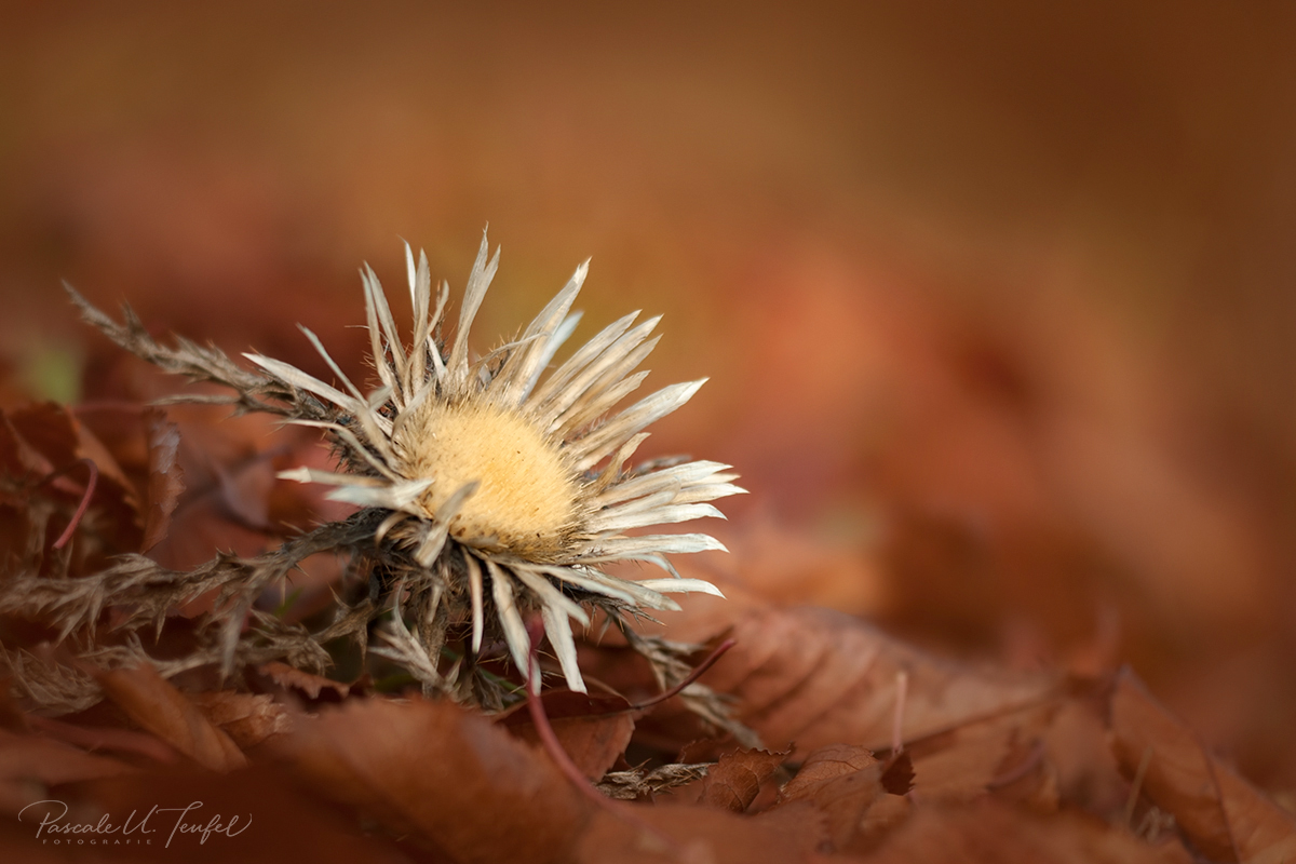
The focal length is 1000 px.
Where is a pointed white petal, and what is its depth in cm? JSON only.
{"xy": [510, 618], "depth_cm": 13.9}
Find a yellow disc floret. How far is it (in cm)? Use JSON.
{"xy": [499, 472], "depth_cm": 15.5}
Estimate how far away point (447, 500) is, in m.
0.144
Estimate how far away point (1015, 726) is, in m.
0.208
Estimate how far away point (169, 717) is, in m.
0.119
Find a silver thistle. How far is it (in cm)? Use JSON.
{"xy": [478, 472], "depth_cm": 15.2}
